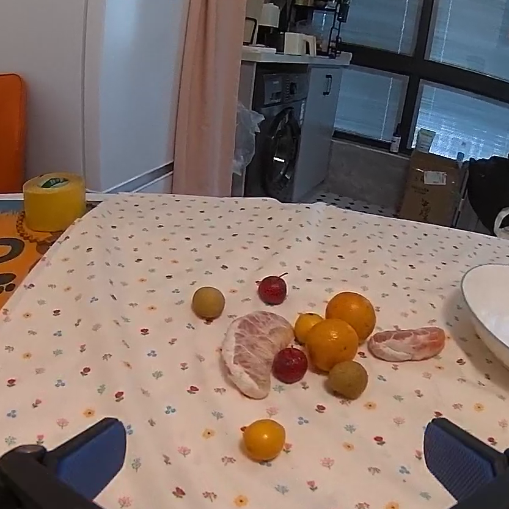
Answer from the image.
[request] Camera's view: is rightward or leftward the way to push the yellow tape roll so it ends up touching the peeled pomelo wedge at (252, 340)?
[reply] Rightward
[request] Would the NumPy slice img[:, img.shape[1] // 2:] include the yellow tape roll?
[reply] No
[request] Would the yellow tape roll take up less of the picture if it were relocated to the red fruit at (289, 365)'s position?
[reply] No
